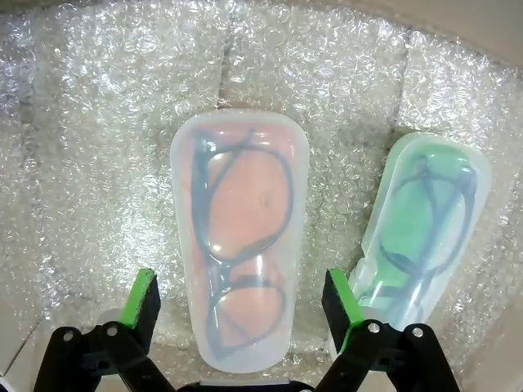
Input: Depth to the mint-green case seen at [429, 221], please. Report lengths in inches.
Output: Seen from the camera, the mint-green case seen at [429, 221] lies at a depth of 5.5 inches.
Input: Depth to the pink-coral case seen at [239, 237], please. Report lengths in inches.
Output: Seen from the camera, the pink-coral case seen at [239, 237] lies at a depth of 6.0 inches.
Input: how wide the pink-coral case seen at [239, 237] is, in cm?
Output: The pink-coral case seen at [239, 237] measures 6.8 centimeters across.
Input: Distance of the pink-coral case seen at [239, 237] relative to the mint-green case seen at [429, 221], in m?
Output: The mint-green case seen at [429, 221] and the pink-coral case seen at [239, 237] sit about 0.102 meters from each other.
